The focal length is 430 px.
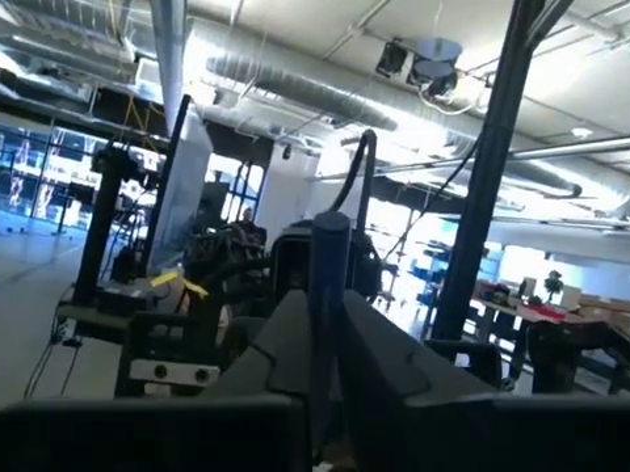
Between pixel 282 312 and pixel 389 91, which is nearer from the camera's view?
pixel 282 312

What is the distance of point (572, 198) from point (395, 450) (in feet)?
18.18

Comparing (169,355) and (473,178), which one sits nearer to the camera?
(169,355)

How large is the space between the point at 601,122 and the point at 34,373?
4.95 metres

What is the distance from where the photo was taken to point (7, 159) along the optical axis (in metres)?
4.68

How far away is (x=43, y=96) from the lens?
187.07 inches

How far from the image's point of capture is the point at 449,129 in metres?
4.21

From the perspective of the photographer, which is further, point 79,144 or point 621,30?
point 79,144

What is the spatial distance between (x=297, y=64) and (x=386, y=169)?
1509 mm

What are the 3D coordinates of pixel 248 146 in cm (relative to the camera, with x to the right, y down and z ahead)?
(-76.6, -102.8, 483.6)

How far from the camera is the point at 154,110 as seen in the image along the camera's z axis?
489.9 cm

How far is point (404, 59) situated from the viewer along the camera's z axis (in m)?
3.65

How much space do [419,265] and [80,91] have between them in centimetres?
432.0

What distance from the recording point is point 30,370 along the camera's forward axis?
2453mm

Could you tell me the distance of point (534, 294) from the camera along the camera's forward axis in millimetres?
4449

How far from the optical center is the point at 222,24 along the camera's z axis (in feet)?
12.27

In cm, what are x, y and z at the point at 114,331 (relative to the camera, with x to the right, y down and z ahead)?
(-46.5, 22.1, 95.0)
